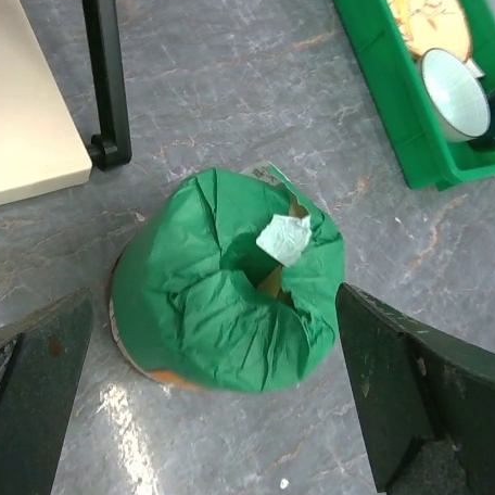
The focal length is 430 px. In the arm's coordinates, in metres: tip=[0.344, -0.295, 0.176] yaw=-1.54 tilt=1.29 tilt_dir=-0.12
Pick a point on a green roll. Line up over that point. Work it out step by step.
Green roll: pixel (194, 316)
Spot straight below the gripper: (162, 324)
Error right in the image: about 0.013 m
Error up in the image: about 0.004 m
Image right, in the arm's axes = (cos(yaw), sin(yaw)) = (cos(-1.54), sin(-1.54)) = (0.031, -1.000)
Image up, in the arm's axes = (-sin(yaw), cos(yaw)) = (1.000, 0.031)
Move = error right * image right + error up * image up = 0.013 * (0.031, -1.000) + 0.004 * (1.000, 0.031) = (0.004, -0.013) m
Goal = tip + move = (0.344, -0.295) + (0.004, -0.013) = (0.348, -0.308) m
Distance to move = sqrt(0.004^2 + (-0.013)^2) = 0.014 m
Lined up to begin with (within 0.02 m)? 0.014 < 0.02, so yes
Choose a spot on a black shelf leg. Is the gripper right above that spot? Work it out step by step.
Black shelf leg: pixel (110, 146)
Spot straight below the gripper: (162, 324)
Error right in the image: about -0.018 m
Error up in the image: about 0.137 m
Image right, in the arm's axes = (cos(yaw), sin(yaw)) = (cos(-1.54), sin(-1.54)) = (0.031, -1.000)
Image up, in the arm's axes = (-sin(yaw), cos(yaw)) = (1.000, 0.031)
Move = error right * image right + error up * image up = -0.018 * (0.031, -1.000) + 0.137 * (1.000, 0.031) = (0.136, 0.022) m
Goal = tip + move = (0.344, -0.295) + (0.136, 0.022) = (0.480, -0.273) m
Distance to move = sqrt(0.136^2 + 0.022^2) = 0.138 m
Lined up (within 0.02 m)? 0.138 >= 0.02, so no
